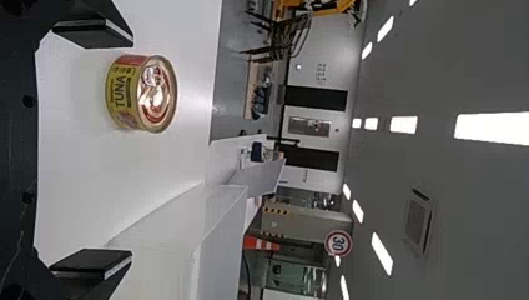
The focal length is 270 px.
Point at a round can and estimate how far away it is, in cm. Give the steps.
Location: (142, 88)
Edge pixels: (141, 55), (141, 129)
Span in the image = 129 - 55 = 74 px
Physical span ~ 6.8 cm
Distance = focal length * physical span / span in the image = 270 * 6.8 / 74 = 24.8 cm
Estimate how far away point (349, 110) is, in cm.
969.7
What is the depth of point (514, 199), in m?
2.131
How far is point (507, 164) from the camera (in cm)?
225.7
